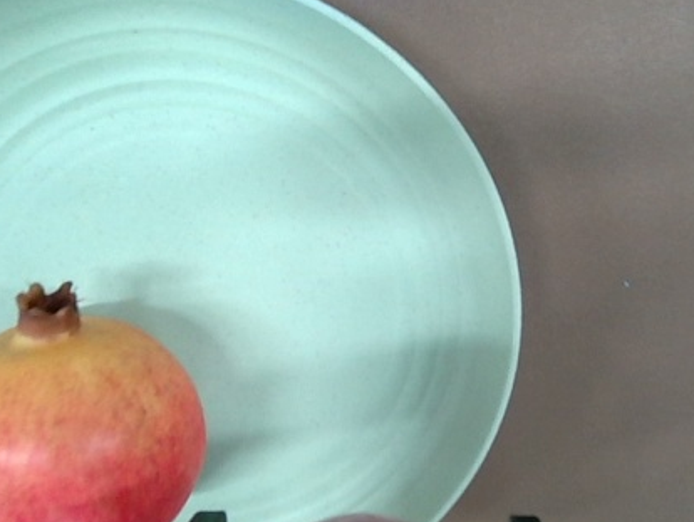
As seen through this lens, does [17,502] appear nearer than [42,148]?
Yes

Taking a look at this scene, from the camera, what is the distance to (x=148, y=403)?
19.5 cm

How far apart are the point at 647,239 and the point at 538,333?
2.20 inches

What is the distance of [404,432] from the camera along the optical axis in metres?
0.242

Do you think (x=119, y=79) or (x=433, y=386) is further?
(x=433, y=386)

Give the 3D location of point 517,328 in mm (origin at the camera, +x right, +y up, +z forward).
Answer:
(58, -23, 216)

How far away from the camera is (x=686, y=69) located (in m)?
0.231

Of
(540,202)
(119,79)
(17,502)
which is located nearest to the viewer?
(17,502)

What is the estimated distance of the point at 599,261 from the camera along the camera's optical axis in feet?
0.799

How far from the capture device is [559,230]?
0.241 m

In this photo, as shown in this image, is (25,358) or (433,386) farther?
(433,386)

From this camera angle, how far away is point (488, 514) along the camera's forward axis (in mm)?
262

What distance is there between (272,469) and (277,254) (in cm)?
8.3

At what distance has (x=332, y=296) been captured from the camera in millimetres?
237

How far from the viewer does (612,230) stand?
24.1 centimetres

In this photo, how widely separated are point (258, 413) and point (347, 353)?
40 millimetres

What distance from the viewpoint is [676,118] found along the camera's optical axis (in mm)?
234

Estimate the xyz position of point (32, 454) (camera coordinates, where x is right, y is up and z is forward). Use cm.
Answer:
(-8.2, -5.1, 17.5)

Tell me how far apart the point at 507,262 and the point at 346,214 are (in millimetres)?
59

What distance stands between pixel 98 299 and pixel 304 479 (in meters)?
0.100

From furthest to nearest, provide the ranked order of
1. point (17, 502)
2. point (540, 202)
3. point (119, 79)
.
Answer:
point (540, 202), point (119, 79), point (17, 502)

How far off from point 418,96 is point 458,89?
3.0 cm

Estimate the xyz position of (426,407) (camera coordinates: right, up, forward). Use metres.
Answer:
(0.030, -0.055, 0.239)
